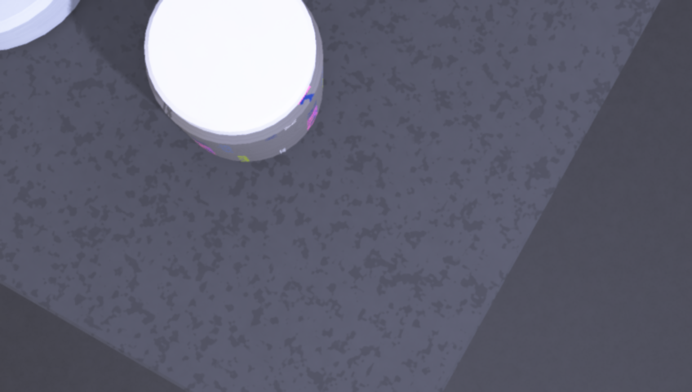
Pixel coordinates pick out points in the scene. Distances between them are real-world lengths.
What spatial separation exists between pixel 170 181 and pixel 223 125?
103 mm

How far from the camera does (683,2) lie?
1.165 meters

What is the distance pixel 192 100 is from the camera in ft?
1.271

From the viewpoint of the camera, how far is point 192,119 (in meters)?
0.388

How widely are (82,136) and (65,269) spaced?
7.0cm

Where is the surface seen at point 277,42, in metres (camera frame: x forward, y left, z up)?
(0.390, 0.029, 0.066)

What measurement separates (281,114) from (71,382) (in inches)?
32.46

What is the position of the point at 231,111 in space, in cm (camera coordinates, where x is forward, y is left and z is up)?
(38.8, 4.9, 3.6)

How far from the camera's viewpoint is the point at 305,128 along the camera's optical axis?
461mm

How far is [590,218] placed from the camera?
1.141 m

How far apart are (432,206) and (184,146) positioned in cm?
13.5

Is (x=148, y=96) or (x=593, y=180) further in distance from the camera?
(x=593, y=180)

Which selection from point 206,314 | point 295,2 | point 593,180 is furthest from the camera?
point 593,180

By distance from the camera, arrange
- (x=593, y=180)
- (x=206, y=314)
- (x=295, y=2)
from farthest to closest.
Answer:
(x=593, y=180) → (x=206, y=314) → (x=295, y=2)

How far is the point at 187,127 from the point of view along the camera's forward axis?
1.330 feet

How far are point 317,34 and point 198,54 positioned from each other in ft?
0.183

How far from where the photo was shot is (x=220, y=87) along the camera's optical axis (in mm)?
388

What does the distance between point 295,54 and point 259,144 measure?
0.051 metres

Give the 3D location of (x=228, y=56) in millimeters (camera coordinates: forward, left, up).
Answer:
(389, 50, 59)

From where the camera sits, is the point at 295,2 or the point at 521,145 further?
the point at 521,145

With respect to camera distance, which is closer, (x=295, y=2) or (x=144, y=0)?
(x=295, y=2)

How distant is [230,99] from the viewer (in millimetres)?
388

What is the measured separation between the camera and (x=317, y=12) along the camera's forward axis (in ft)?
1.601
